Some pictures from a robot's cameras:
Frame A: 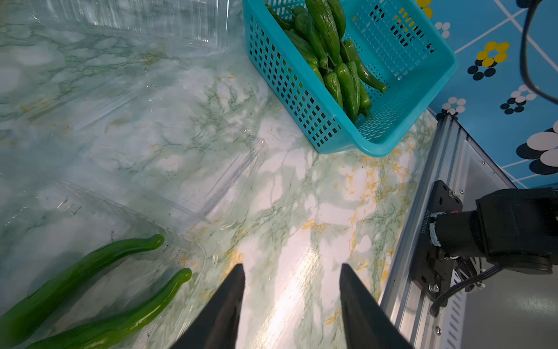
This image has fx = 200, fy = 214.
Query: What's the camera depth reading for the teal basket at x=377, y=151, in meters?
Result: 0.20 metres
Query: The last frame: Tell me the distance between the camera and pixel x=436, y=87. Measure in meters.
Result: 0.29 metres
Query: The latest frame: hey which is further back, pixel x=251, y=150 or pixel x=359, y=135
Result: pixel x=251, y=150
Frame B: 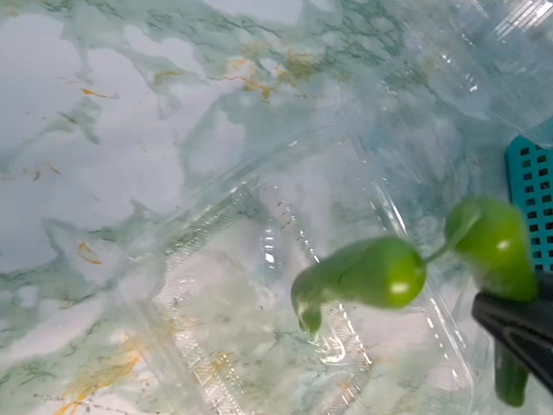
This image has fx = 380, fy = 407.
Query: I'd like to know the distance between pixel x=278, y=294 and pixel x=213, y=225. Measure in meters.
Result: 0.05 metres
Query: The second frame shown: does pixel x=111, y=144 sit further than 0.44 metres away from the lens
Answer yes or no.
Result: no
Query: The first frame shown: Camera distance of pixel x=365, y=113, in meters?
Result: 0.31 metres
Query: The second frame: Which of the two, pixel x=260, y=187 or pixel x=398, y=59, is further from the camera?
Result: pixel x=398, y=59
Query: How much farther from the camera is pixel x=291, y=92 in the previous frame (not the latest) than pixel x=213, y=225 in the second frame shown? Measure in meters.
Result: 0.05 metres
